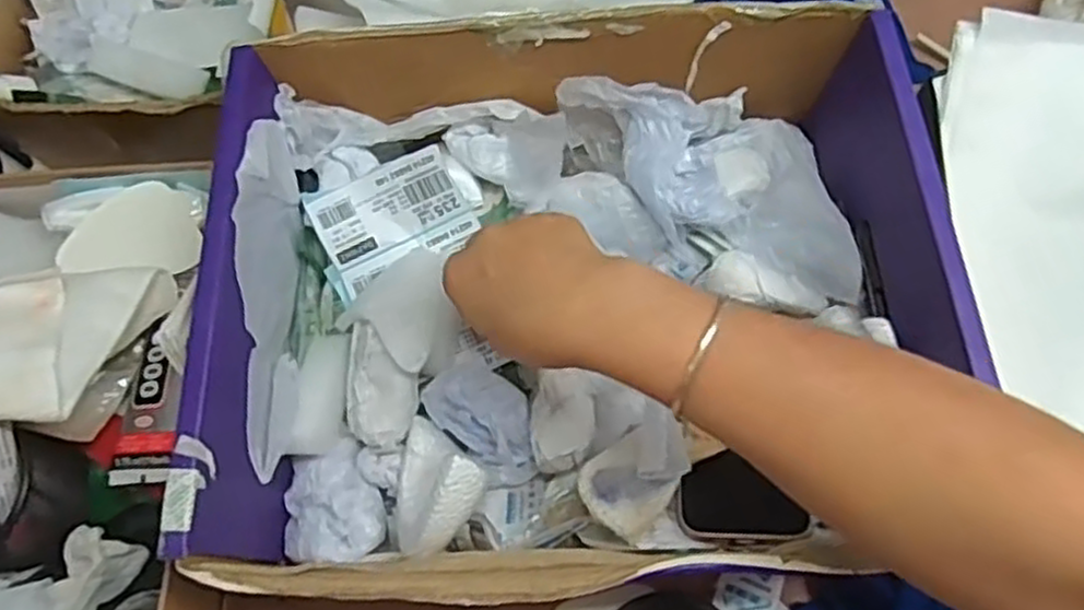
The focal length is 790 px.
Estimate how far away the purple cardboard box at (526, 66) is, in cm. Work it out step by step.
Opposite edges: (184, 358), (992, 358)
True size ≈ 48.5 cm
Apparent size = 992 − 184 = 808 px
Depth = focal length × true size ÷ apparent size = 790 × 48.5 ÷ 808 = 47.4 cm
